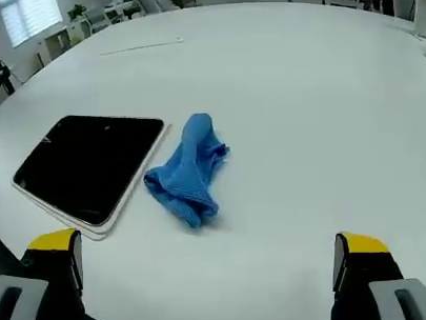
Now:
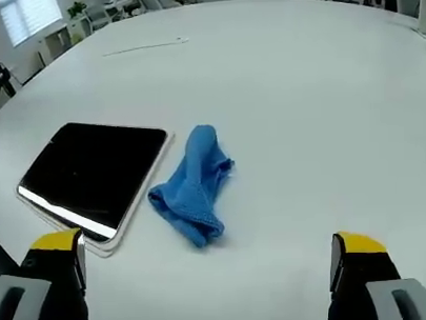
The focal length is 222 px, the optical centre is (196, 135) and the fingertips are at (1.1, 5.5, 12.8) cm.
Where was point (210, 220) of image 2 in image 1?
[205, 198]
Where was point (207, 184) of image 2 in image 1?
[202, 167]
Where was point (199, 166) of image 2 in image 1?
[194, 149]
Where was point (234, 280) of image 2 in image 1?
[228, 262]
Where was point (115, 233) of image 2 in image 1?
[109, 216]
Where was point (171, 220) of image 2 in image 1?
[166, 201]
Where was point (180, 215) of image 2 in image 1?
[175, 194]
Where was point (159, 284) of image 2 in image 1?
[152, 266]
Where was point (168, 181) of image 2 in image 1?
[164, 165]
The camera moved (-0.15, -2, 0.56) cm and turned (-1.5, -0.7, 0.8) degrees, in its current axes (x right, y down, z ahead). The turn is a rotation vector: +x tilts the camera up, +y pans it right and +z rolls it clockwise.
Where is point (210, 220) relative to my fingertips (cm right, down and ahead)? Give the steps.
Same point in image 1: (205, 198)
Lens distortion: too large to triangulate
Estimated depth ≈ 15.7 cm
Right of the camera ≈ 1.1 cm
Down from the camera ≈ 6.3 cm
Offset = (right, down, depth) − fingertips = (1.1, 6.3, 15.7) − (1.1, 5.5, 12.8) = (0.0, 0.8, 2.9) cm
Is that point where the fingertips would close? no
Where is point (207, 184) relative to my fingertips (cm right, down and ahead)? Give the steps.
Same point in image 1: (202, 167)
Lens distortion: small
Without the rotation = (202, 167) rotated by (1.5, 0.7, -0.8) degrees = (205, 161)
Shift in y = 161 − 184 = -23 px
Pixels from centre = 161 − 135 = 26 px
Depth = (focal length × move down − pixels from centre × move ahead) ÷ shift = (222 × (-2) − 26 × 0.56) ÷ (-23) = (-444 − 14.56) ÷ (-23) = -458.56 ÷ (-23) = 19.9 cm
Right of the camera = (x − centre x) × depth ÷ focal length = (207 − 196) × 19.9 ÷ 222 = 1.0 cm
Down from the camera = (y − centre y) × depth ÷ focal length = (184 − 135) × 19.9 ÷ 222 = 4.4 cm
Offset = (right, down, depth) − fingertips = (1.0, 4.4, 19.9) − (1.1, 5.5, 12.8) = (-0.1, -1.1, 7.1) cm
Is that point where the fingertips would close? no
